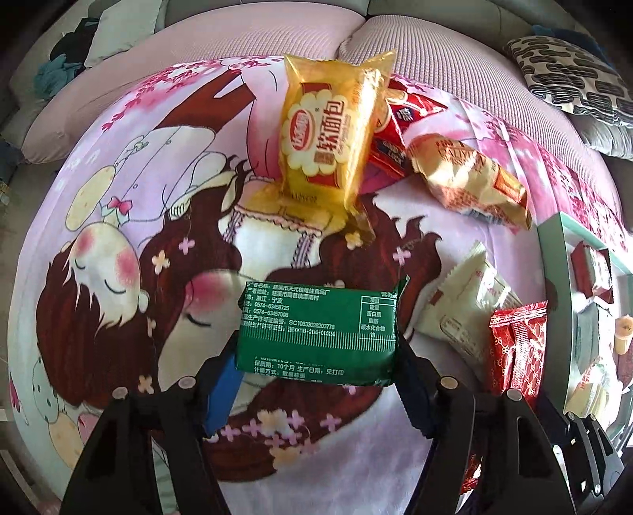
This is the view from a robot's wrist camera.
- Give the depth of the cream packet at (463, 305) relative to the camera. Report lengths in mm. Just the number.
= 110
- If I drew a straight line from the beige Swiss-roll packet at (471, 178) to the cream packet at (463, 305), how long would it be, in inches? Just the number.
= 3.1
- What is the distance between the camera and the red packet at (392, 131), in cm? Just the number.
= 12.4
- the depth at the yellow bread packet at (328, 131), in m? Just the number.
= 0.095
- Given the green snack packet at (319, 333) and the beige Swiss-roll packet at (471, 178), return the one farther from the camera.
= beige Swiss-roll packet
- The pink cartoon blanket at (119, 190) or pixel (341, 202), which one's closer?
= pixel (341, 202)
